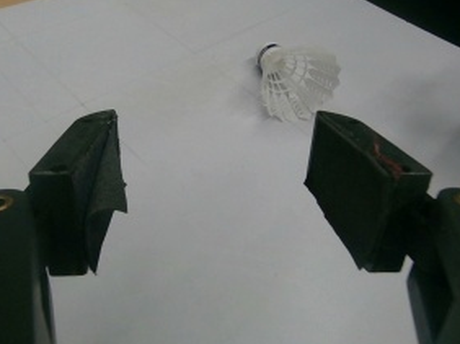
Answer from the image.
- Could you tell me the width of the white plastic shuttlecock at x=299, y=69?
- Approx. 0.058 m.
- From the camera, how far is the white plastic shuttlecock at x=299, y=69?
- Approx. 0.290 m.
